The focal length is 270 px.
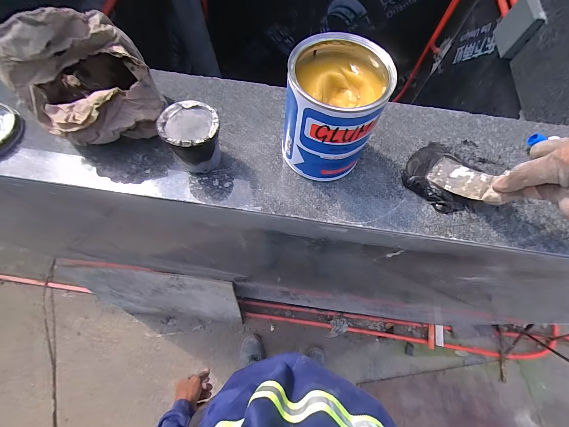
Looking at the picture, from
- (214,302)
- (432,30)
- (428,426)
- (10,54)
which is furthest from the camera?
(432,30)

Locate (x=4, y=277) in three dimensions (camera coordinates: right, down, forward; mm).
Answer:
(-1466, 335, 1422)

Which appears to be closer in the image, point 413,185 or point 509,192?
point 509,192

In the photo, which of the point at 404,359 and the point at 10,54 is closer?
the point at 10,54

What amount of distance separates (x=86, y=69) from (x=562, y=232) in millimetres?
621

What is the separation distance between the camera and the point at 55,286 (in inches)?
54.99

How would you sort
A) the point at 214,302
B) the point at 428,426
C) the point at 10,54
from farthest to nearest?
the point at 428,426 → the point at 214,302 → the point at 10,54

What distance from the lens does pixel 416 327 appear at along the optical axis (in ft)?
4.535

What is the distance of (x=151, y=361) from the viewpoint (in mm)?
1309

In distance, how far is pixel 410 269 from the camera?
56.84 inches

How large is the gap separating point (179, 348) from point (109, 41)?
1384 millimetres

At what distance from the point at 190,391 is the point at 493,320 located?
1498mm

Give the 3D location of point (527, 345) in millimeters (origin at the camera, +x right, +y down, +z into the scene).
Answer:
(1187, 646, 1324)

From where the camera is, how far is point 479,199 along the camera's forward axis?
12.63 inches

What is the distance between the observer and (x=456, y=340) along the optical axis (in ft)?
4.477

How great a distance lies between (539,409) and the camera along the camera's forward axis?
4.179 ft

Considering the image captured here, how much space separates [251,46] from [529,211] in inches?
71.20

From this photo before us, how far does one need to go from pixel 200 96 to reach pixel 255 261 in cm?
115.1

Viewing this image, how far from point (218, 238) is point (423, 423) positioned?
1315mm

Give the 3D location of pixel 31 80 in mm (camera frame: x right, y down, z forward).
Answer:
(-276, -145, 296)

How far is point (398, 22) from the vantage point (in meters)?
1.379

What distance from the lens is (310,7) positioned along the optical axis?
137.3 centimetres
